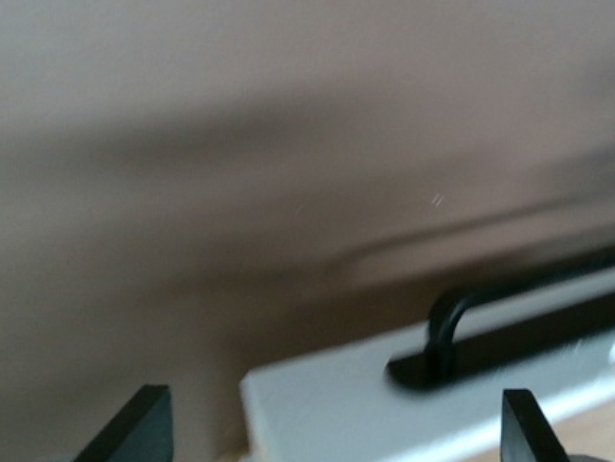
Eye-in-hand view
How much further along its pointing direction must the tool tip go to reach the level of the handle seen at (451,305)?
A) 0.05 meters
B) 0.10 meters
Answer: B)
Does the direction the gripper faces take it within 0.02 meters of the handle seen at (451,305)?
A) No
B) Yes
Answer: A)
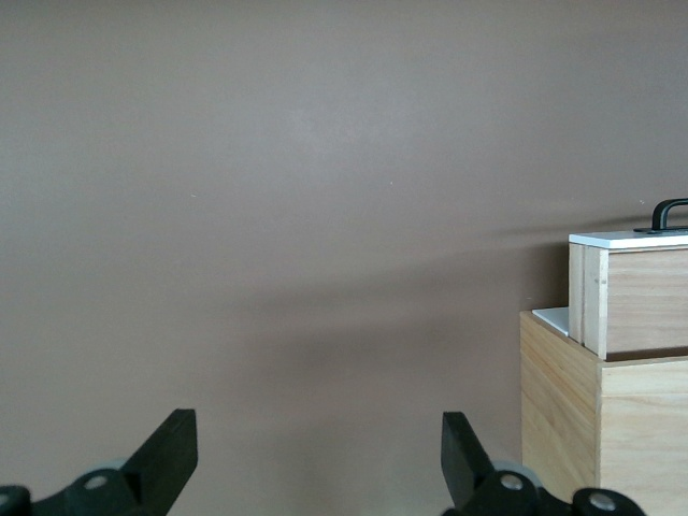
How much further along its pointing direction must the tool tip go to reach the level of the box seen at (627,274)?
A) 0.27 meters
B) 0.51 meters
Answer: A)
